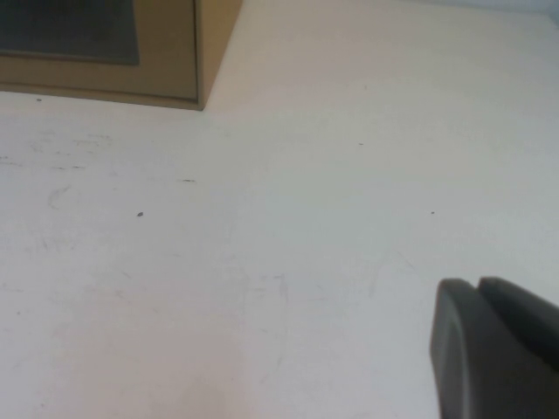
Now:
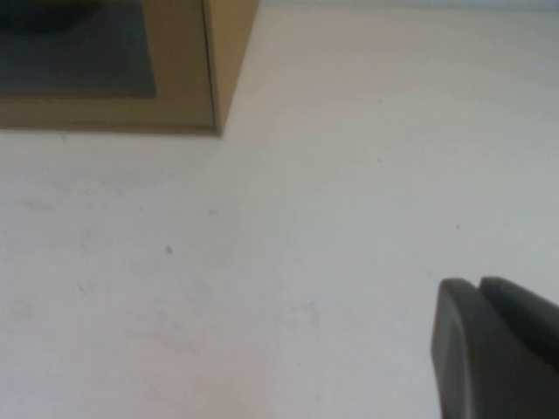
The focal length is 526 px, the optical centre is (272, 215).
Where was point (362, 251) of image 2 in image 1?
[335, 230]
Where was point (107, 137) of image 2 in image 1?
[86, 102]
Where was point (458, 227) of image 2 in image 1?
[430, 213]
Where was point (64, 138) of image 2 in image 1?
[41, 99]
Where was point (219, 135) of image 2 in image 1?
[201, 109]
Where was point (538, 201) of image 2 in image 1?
[511, 194]
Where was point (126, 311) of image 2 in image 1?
[91, 271]
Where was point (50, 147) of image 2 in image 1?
[26, 108]
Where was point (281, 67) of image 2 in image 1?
[269, 49]
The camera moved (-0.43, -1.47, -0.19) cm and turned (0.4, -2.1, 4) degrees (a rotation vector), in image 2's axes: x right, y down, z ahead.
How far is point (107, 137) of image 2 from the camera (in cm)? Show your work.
Same point in image 1: (86, 102)
Lens distortion: small
Corrected for the turn = (86, 102) rotated by (-0.4, 2.1, -4) degrees = (100, 120)
Shift in y = 120 - 137 = -17 px
Pixels from centre = 120 - 215 = -95 px
Depth = (focal length * move down - pixels from centre * move ahead) / shift = (526 * (-1.47) - (-95) * (-0.19)) / (-17) = (-773.22 - 18.05) / (-17) = -791.27 / (-17) = 46.5 cm
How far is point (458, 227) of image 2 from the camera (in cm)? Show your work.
Same point in image 1: (430, 213)
Lens distortion: small
Corrected for the turn = (430, 213) rotated by (-0.4, 2.1, -4) degrees = (451, 205)
Shift in y = 205 - 227 = -22 px
Pixels from centre = 205 - 215 = -10 px
Depth = (focal length * move down - pixels from centre * move ahead) / shift = (526 * (-1.47) - (-10) * (-0.19)) / (-22) = (-773.22 - 1.9) / (-22) = -775.12 / (-22) = 35.2 cm
